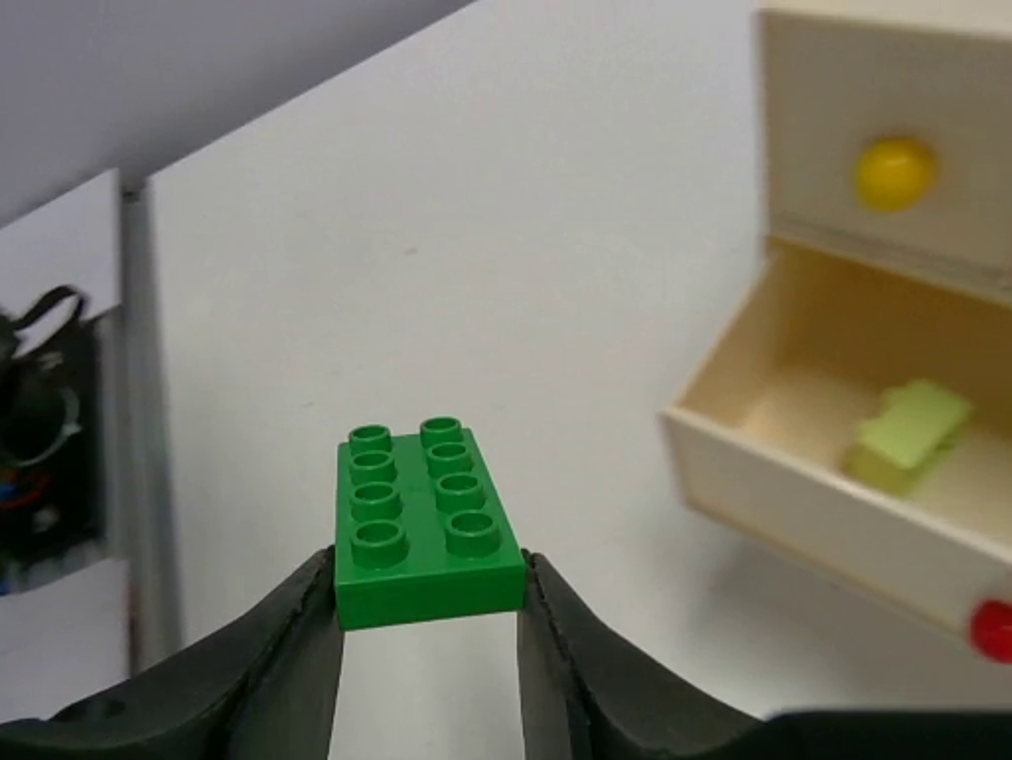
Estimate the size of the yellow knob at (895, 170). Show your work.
Physical size ≈ 1.9 cm
Endpoints: (895, 137), (895, 212)
Apparent size = 212 - 137 = 75 px
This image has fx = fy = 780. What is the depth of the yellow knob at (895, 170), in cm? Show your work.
Distance from the camera = focal length × physical size / apparent size = 780 × 1.9 / 75 = 19.8 cm
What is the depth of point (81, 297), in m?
0.634
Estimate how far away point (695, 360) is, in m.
0.433
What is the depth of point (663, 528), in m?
0.395
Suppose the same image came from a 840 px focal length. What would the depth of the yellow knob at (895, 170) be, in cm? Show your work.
Distance from the camera = focal length × physical size / apparent size = 840 × 1.9 / 75 = 21.3 cm
